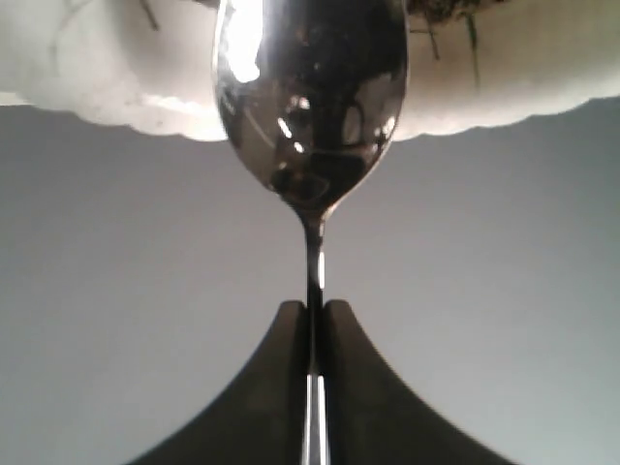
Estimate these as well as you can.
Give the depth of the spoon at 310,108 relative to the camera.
roughly 104mm
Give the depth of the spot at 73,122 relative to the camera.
roughly 718mm
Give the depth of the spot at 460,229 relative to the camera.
roughly 699mm
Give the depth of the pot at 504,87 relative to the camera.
roughly 112mm
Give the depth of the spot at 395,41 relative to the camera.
roughly 101mm
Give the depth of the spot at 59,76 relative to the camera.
roughly 95mm
